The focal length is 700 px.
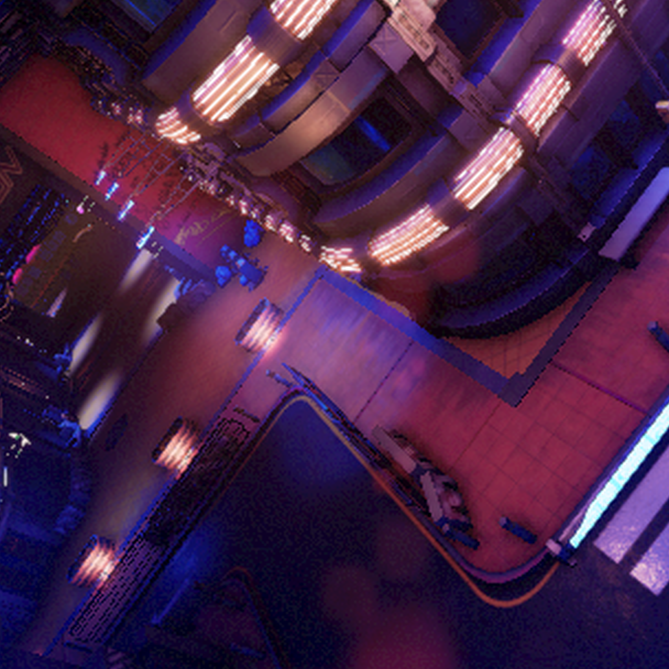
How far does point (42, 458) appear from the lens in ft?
132

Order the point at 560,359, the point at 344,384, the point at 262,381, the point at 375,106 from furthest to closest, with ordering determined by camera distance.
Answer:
1. the point at 262,381
2. the point at 344,384
3. the point at 560,359
4. the point at 375,106

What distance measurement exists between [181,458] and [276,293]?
824 cm

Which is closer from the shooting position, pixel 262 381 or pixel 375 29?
pixel 375 29

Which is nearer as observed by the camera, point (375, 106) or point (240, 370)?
point (375, 106)

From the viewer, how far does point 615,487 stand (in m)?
13.4

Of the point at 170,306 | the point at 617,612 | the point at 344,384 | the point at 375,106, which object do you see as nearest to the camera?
the point at 617,612

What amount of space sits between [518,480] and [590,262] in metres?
5.61

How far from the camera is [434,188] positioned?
597 inches

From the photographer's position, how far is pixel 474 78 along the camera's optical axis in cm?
1480

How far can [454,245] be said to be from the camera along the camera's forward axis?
16562mm

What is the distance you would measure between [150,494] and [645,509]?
2298cm

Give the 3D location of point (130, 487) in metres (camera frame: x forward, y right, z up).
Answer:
(32.83, -9.23, -7.22)

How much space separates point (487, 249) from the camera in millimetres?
16395

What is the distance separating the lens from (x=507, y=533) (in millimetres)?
14697

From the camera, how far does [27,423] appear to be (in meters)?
43.8

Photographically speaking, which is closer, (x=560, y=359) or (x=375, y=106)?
(x=375, y=106)

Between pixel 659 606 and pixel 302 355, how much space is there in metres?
17.2

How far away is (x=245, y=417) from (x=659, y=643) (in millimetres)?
18951

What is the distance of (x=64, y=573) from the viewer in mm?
33415

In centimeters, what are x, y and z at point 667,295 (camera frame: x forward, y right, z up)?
(1494, 731, 79)

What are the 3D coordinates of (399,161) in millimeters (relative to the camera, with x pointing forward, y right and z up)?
(15497, 1457, 3584)

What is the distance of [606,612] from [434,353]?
9630 millimetres
